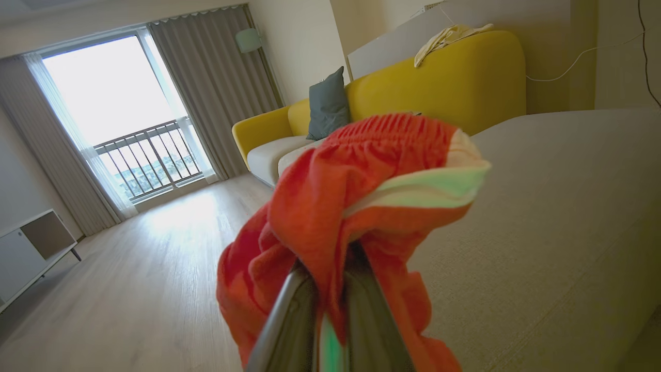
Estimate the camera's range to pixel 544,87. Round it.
~1.0 metres
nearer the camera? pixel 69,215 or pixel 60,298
pixel 60,298
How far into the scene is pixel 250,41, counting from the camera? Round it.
~3.1 metres
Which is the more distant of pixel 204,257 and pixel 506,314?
pixel 204,257
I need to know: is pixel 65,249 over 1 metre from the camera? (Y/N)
Y
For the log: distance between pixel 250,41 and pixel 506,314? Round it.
~3.6 metres
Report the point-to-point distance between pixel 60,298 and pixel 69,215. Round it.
~1.6 metres
